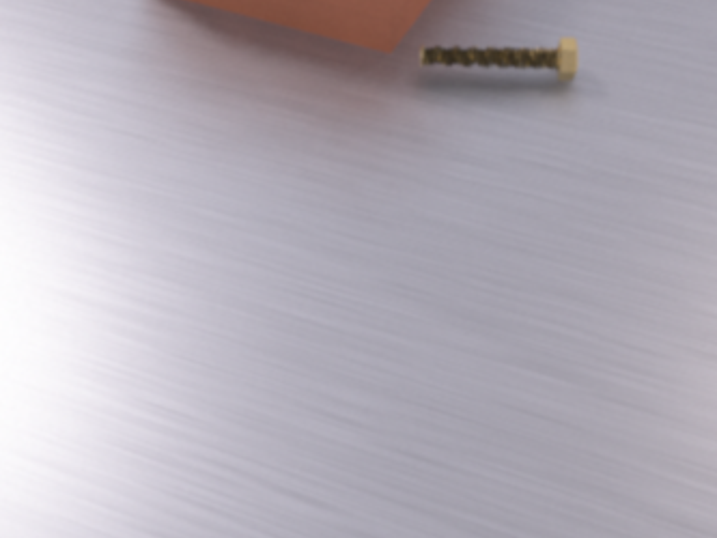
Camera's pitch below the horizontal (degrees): 46°
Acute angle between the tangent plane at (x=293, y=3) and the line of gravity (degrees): 0°
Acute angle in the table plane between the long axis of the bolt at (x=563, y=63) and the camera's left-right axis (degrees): 3°
